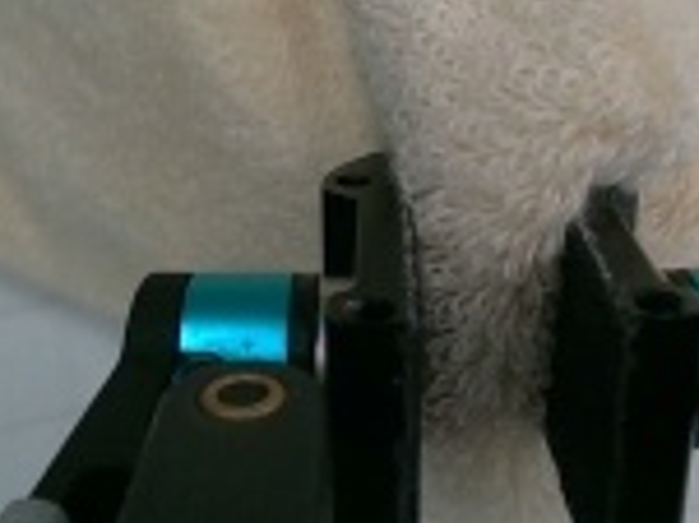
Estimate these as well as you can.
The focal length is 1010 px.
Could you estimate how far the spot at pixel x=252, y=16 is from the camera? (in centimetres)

Somewhere near 13.3cm.

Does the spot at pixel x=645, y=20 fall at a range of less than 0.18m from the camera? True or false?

True

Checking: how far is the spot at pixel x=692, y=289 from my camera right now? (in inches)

The depth is 3.2in.

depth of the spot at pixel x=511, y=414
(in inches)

It's 4.5in away.

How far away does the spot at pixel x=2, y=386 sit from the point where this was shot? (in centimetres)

That's 16.2cm.

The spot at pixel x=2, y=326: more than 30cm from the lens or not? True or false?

False

